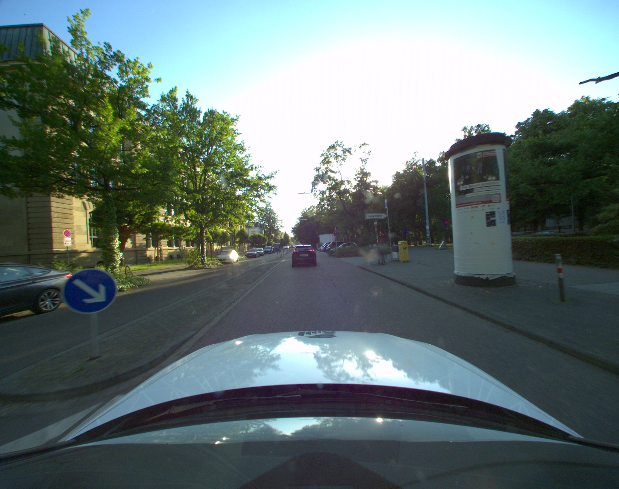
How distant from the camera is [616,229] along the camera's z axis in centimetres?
1093

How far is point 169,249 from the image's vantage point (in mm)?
35722

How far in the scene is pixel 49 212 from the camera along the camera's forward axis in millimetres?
18133

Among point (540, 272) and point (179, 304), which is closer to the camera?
point (179, 304)

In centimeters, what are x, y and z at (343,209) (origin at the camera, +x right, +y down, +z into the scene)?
(465, -517, 3585)

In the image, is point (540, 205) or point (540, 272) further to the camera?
point (540, 205)

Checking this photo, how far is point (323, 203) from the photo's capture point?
38555 mm

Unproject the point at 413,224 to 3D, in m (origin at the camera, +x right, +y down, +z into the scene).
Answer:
(14.57, -2.65, 34.05)

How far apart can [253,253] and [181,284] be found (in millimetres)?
26473

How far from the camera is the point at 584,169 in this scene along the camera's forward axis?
558 inches

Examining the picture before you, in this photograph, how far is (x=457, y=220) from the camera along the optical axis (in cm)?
699

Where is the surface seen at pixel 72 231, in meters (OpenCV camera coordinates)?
(-20.50, -0.94, 19.72)

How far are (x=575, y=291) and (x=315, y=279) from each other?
7618mm

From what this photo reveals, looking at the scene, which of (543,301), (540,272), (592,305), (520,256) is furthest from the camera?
(520,256)

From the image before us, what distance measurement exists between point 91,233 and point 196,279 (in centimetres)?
1786

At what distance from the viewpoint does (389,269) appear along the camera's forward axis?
11385 mm

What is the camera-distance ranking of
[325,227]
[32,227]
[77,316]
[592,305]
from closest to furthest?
[592,305] < [77,316] < [32,227] < [325,227]

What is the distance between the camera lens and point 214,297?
7.00 m

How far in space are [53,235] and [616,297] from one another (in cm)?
2978

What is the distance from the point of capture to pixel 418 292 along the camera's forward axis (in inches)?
269

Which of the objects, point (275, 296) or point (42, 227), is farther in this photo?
point (42, 227)

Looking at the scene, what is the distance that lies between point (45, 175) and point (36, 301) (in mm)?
5371

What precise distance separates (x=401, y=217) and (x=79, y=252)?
34.3 m
